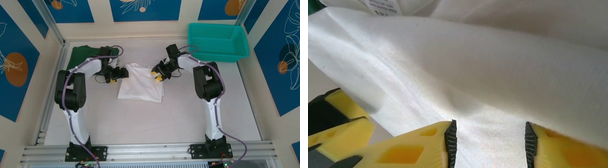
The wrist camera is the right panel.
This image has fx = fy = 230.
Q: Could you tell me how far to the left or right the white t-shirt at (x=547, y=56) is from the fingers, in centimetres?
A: 1.6 centimetres to the right, roughly.
